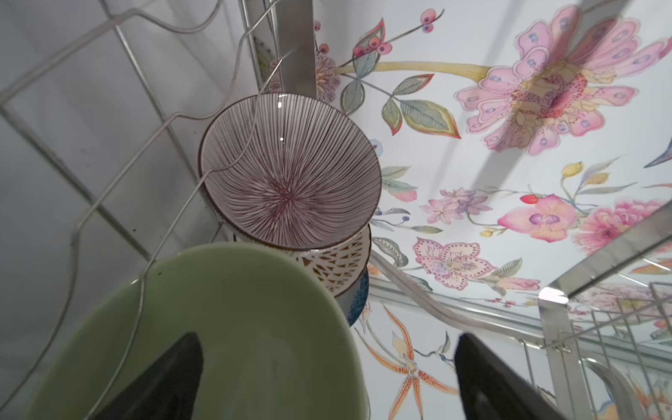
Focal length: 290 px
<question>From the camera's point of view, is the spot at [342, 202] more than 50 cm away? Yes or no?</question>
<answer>no</answer>
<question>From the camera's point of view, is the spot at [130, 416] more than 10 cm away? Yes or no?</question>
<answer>no</answer>
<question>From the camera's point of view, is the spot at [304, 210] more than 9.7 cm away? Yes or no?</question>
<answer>yes</answer>
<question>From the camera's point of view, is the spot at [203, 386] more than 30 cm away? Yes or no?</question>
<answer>no</answer>
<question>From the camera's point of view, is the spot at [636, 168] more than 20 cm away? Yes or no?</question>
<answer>yes</answer>
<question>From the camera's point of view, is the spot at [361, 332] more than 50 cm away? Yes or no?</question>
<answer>yes</answer>
